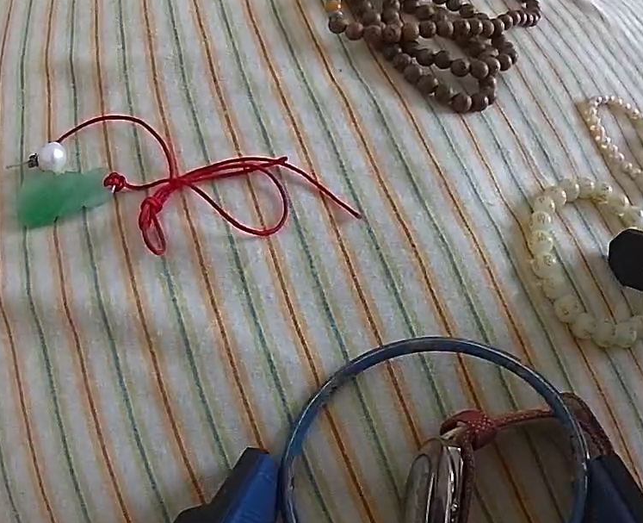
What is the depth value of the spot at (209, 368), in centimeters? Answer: 12.5 centimeters
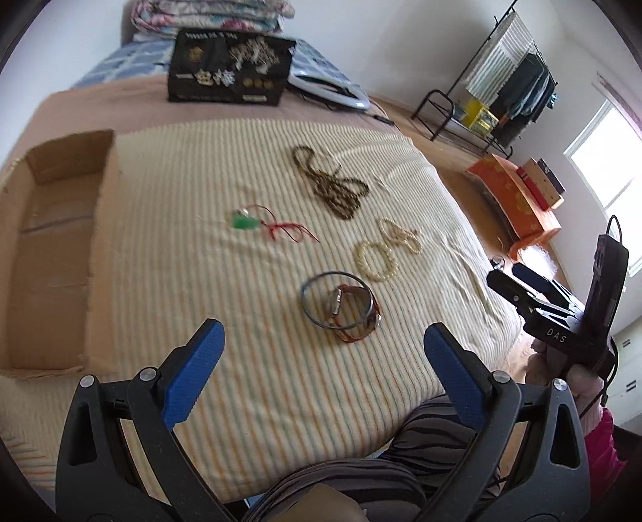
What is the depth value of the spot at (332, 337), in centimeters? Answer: 23.6 centimeters
